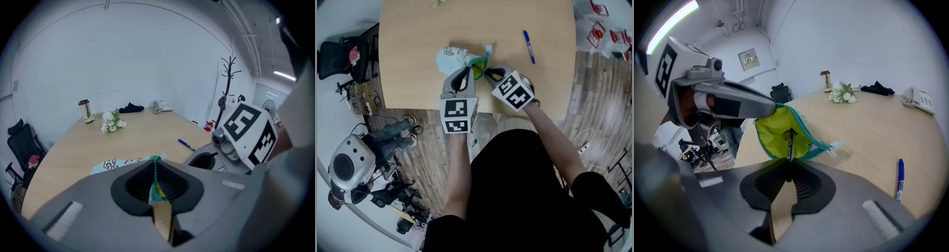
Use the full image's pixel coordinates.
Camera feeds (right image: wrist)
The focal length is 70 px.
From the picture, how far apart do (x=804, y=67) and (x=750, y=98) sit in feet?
4.276

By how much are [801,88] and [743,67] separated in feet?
5.576

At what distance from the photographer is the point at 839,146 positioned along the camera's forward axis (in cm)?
16.4

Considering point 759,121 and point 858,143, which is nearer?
point 759,121

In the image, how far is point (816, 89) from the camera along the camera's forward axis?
104.6 cm

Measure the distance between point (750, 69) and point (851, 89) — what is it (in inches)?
90.55

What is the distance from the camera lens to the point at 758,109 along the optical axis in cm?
8.6

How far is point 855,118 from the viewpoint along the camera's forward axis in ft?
0.733

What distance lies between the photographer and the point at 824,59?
66.1cm

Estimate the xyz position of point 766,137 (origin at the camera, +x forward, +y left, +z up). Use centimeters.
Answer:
(12.0, 4.3, -2.4)

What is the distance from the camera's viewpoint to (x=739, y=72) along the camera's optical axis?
1.503 metres

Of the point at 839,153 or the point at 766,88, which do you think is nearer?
the point at 839,153

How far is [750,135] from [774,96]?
173.1 cm

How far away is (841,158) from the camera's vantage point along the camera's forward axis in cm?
13.8

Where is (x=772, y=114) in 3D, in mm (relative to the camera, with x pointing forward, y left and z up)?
(109, 29, 13)

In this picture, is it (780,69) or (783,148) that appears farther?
(780,69)

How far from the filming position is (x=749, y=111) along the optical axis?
0.081 metres
